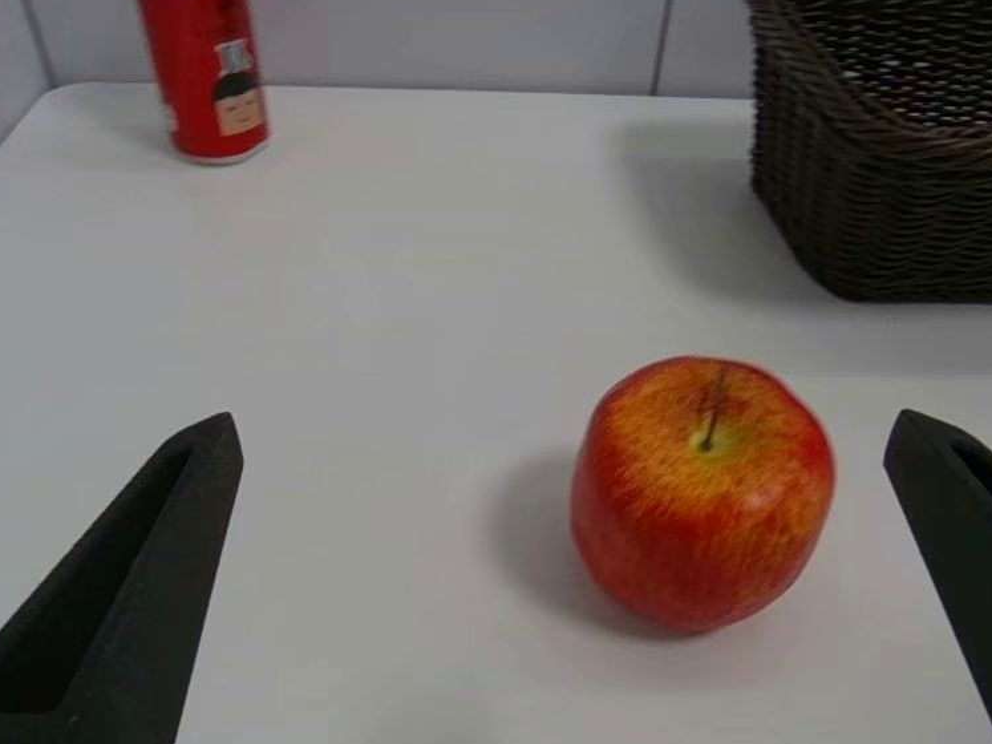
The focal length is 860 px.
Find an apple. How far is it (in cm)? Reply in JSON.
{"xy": [703, 493], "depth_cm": 23.1}
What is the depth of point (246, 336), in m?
0.37
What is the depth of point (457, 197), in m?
0.46
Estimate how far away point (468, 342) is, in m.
0.37
